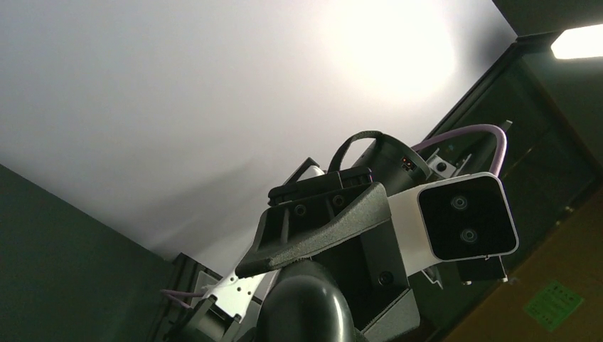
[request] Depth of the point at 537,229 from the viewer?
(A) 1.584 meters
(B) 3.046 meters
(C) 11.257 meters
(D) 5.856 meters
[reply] B
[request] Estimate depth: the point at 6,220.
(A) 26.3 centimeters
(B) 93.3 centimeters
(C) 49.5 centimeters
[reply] C
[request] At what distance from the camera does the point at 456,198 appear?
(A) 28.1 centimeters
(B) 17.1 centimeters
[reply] B
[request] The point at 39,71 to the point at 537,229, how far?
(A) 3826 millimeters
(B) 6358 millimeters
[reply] A
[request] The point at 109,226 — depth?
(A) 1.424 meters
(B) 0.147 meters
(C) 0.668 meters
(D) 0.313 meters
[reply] C
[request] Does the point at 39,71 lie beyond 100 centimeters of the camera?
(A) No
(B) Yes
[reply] A
